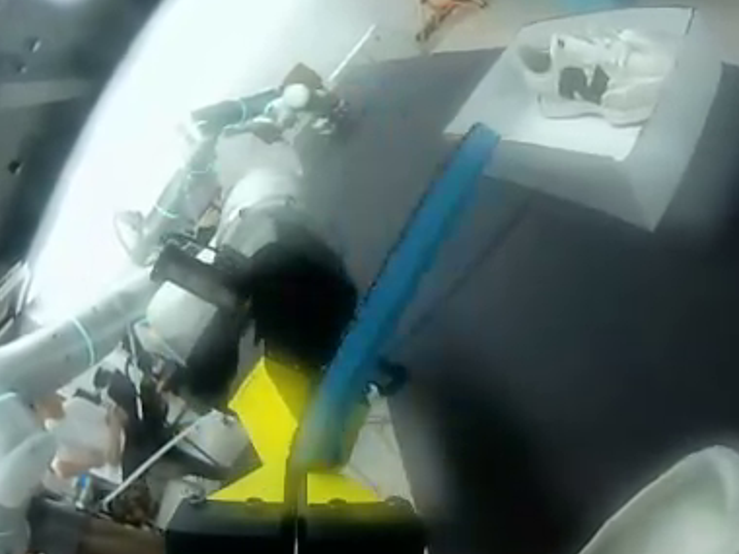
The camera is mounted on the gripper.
<question>Need depth of the point at (549, 228) from the camera. Report lengths in m. Number only.</question>
<answer>0.50</answer>
<question>Need depth of the point at (59, 57) from the camera. Report lengths in m. Number only.</question>
<answer>2.85</answer>
<question>Need depth of the point at (16, 273) from the camera. Report lengths in m. Number only.</question>
<answer>3.40</answer>
<question>Need depth of the point at (561, 492) from the camera. Report lengths in m. Number only.</question>
<answer>0.30</answer>
<question>Need depth of the point at (20, 127) from the camera. Report lengths in m. Number only.</question>
<answer>3.09</answer>
